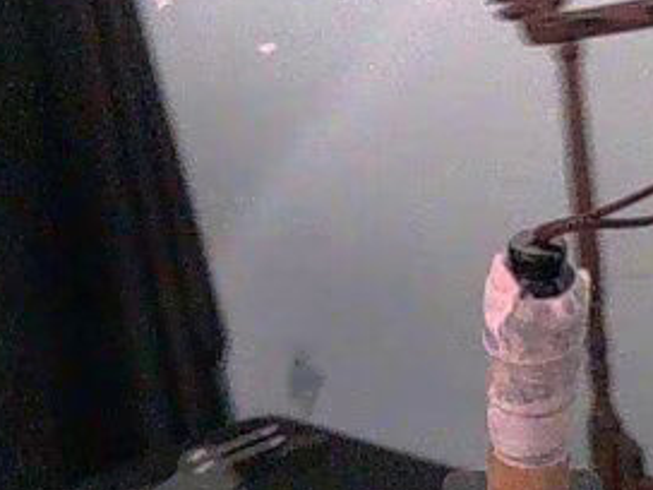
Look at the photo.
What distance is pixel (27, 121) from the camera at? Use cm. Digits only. 104.7
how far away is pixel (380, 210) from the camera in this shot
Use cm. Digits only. 80.8
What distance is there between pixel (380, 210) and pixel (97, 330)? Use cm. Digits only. 42.1
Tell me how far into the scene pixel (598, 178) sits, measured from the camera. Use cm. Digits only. 60.5
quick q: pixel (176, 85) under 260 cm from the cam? Yes
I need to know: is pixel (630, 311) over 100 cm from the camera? No
